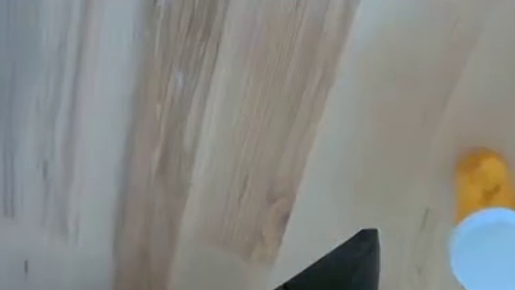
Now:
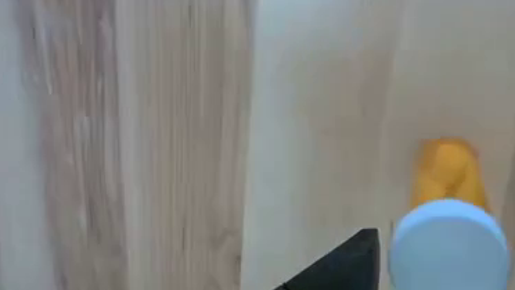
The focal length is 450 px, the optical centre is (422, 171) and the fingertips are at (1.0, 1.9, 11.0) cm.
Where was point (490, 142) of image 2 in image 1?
out of view
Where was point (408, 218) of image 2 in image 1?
[472, 218]
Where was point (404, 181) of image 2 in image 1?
[447, 180]
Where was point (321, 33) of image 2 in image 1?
[406, 44]
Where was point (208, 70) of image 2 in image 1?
[300, 55]
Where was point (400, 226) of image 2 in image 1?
[464, 223]
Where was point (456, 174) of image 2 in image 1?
[495, 183]
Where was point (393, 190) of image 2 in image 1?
[434, 186]
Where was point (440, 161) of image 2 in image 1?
[483, 171]
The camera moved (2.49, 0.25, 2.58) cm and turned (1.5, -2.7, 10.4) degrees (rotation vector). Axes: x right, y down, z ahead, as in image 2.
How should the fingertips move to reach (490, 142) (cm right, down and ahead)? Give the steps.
Match in image 1: out of view, so can't triangulate
Estimated depth ≈ 14.9 cm
Right of the camera = (x - centre x) × depth / focal length = (490 - 422) × 14.9 / 450 = 2.3 cm
Down from the camera = (y - centre y) × depth / focal length = (142 - 171) × 14.9 / 450 = -1.0 cm
From the fingertips = (right, down, depth) - fingertips = (2.3, -1.0, 14.9) - (1.0, 1.9, 11.0) = (1.3, -2.9, 3.9) cm
Between the fingers? no
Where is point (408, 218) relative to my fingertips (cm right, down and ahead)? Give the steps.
Match in image 1: (472, 218)
Lens distortion: small
With the camera's turn undone = (472, 218) rotated by (-1.5, 2.7, -10.4) degrees = (502, 218)
Disparity in x = 502 - 408 = 94 px
Pixels from centre = 502 - 422 = 80 px
Depth = (focal length × move right - pixels from centre × move ahead) / disparity = (450 × 2.49 - 80 × 2.58) / 94 = (1120.5 - 206.4) / 94 = 914.1 / 94 = 9.7 cm
Right of the camera = (x - centre x) × depth / focal length = (408 - 422) × 9.7 / 450 = -0.3 cm
Down from the camera = (y - centre y) × depth / focal length = (218 - 171) × 9.7 / 450 = 1.0 cm
From the fingertips = (right, down, depth) - fingertips = (-0.3, 1.0, 9.7) - (1.0, 1.9, 11.0) = (-1.3, -0.9, -1.3) cm
Between the fingers? maybe
